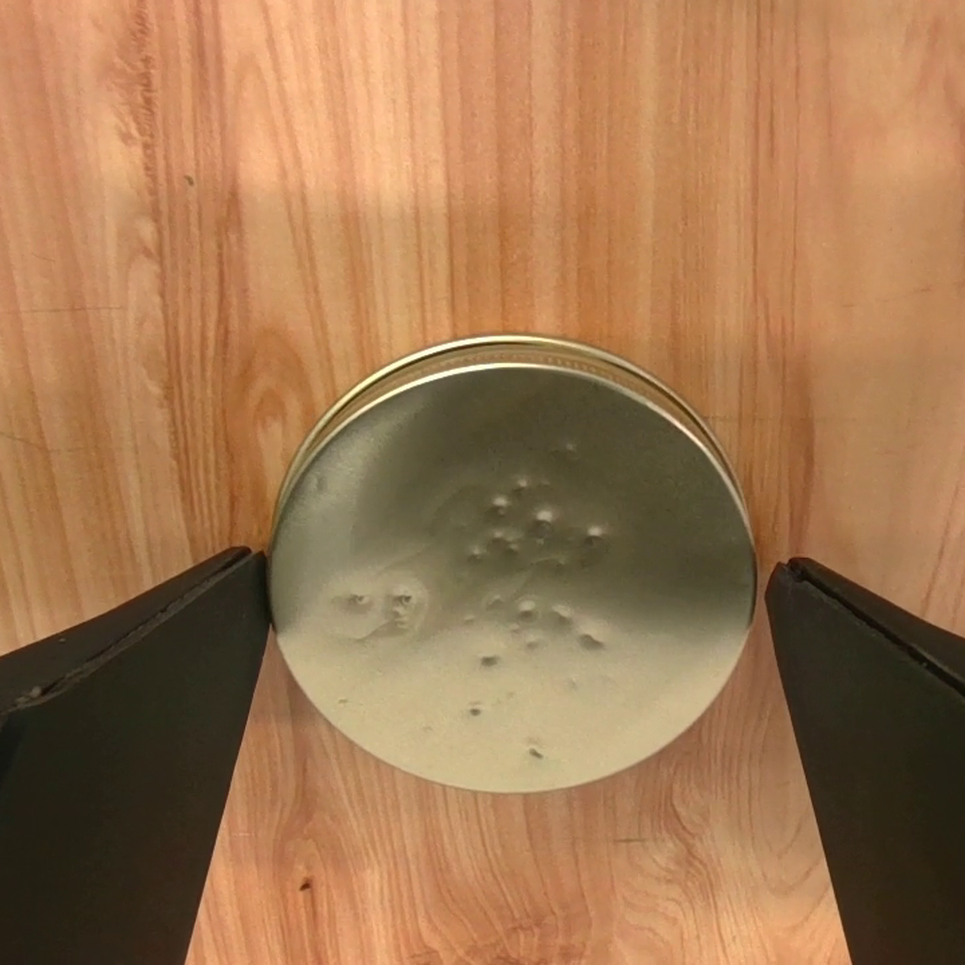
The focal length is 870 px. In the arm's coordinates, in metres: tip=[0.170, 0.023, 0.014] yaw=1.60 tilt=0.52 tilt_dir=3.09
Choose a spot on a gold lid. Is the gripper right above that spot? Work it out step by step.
Gold lid: at (513, 558)
Where the gripper would land: (514, 579)
Offset right in the picture ≈ -0.001 m
Offset up in the picture ≈ 0.008 m
Picture right, in the arm's axes = (cos(yaw), sin(yaw)) = (cos(1.60), sin(1.60)) = (-0.029, 1.000)
Picture up, in the arm's axes = (-sin(yaw), cos(yaw)) = (-1.000, -0.029)
Move = offset right × picture right + offset up × picture up = -0.001 × (-0.029, 1.000) + 0.008 × (-1.000, -0.029) = (-0.008, -0.001) m
Target = tip + move = (0.170, 0.023) + (-0.008, -0.001) = (0.162, 0.022) m
Distance to move = √((-0.008)² + (-0.001)²) = 0.008 m
Lined up (within 0.02 m)? 0.008 < 0.02, so yes
